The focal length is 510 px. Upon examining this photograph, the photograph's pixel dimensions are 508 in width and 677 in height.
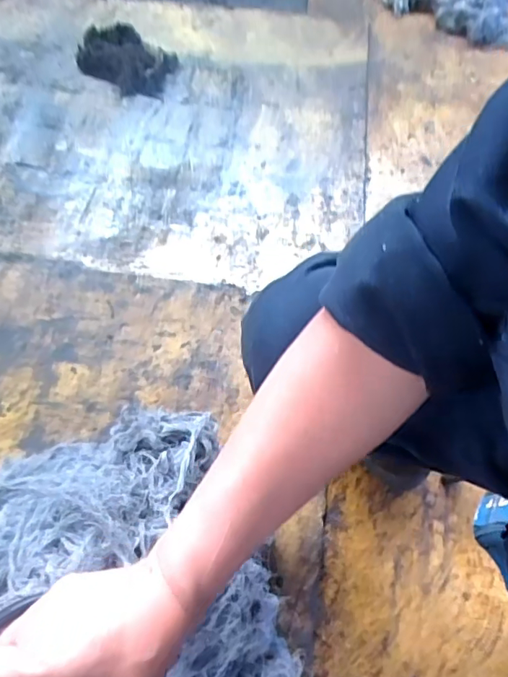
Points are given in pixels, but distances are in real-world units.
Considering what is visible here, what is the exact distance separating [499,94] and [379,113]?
3.671ft

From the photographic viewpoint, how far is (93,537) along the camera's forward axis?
1.858ft

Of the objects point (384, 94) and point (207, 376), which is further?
point (384, 94)

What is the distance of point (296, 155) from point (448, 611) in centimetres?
92.2

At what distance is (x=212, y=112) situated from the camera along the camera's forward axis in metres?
1.255

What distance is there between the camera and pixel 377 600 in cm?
68.1

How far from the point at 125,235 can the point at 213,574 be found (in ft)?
2.729

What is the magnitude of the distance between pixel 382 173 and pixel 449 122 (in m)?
0.207

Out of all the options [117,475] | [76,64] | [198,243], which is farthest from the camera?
[76,64]

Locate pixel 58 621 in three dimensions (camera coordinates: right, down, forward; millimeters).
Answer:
(-113, 163, 292)

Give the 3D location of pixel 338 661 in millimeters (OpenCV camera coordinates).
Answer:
(107, 411, 644)

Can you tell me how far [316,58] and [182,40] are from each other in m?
0.392

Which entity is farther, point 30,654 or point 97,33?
point 97,33

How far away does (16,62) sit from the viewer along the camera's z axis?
1368 mm

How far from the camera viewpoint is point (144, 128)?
119.3cm

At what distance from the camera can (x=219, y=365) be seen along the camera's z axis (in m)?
0.854

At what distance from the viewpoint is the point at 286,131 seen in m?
1.180

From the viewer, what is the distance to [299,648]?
64.2cm

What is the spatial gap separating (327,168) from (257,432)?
91.8cm

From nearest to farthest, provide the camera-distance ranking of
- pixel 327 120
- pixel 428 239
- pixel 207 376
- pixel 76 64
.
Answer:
1. pixel 428 239
2. pixel 207 376
3. pixel 327 120
4. pixel 76 64

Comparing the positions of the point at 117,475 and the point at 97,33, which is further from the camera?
the point at 97,33

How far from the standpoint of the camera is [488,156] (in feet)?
0.717

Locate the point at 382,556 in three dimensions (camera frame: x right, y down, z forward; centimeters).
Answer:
(18.0, 30.6, 70.9)
